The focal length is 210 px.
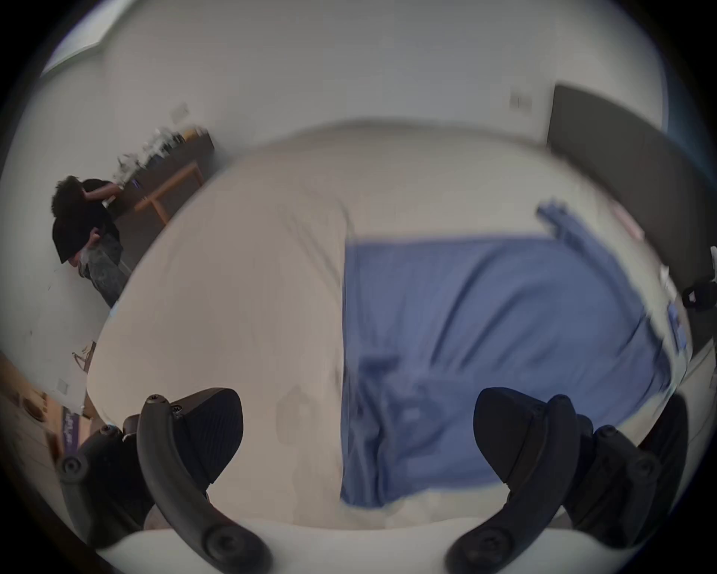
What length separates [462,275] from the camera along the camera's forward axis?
11.90 inches

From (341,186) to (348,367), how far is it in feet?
1.504

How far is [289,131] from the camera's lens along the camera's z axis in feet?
3.304

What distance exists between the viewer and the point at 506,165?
603 mm

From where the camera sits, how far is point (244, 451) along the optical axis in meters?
0.177

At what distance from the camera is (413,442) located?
173 mm

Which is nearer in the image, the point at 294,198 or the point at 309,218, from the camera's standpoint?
the point at 309,218

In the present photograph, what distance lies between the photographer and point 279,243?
39.1 centimetres

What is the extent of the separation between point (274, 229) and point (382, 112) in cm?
102.2

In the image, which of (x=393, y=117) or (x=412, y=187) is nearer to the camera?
(x=412, y=187)

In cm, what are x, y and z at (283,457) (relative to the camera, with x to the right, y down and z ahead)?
(-8.3, 18.6, 17.6)

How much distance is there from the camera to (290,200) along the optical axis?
0.504m

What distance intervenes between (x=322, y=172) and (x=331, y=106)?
0.700 metres

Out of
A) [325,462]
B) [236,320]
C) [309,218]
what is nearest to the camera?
[325,462]

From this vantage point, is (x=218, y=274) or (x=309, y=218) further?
(x=309, y=218)

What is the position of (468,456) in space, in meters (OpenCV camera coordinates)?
(0.110, 0.168, 0.150)

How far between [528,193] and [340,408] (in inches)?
28.27

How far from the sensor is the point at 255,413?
20.7cm

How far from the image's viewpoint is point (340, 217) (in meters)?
0.423

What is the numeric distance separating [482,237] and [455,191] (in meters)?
0.187

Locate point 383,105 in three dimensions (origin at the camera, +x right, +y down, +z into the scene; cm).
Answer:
(13.5, -99.8, 87.7)

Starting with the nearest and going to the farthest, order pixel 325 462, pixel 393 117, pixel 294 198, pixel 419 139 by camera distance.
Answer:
pixel 325 462, pixel 294 198, pixel 419 139, pixel 393 117

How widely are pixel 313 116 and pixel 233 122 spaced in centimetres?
53.5
